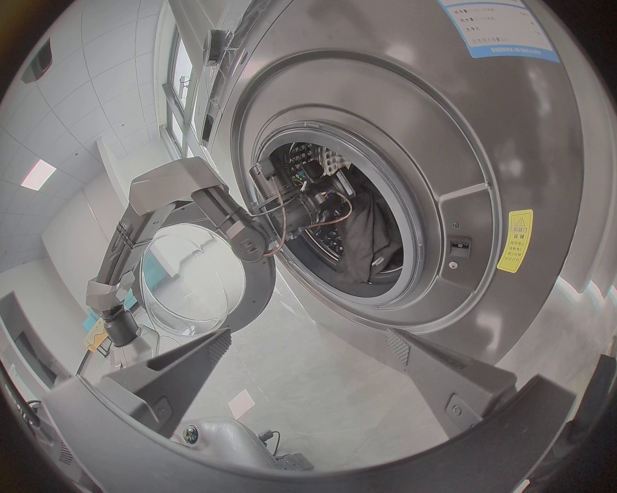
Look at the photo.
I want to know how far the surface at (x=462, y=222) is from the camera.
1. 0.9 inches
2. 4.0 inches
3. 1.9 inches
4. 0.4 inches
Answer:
2.
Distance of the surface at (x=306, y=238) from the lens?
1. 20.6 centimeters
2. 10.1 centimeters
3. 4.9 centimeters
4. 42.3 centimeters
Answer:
4.
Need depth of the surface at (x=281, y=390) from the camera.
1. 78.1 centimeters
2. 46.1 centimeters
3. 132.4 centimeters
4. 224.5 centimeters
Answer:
2.
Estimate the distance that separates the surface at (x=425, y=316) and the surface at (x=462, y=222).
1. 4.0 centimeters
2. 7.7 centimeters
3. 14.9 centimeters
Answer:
3.
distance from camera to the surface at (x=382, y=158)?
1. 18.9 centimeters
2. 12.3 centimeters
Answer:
2.
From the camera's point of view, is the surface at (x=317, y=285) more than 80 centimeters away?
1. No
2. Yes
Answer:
1.
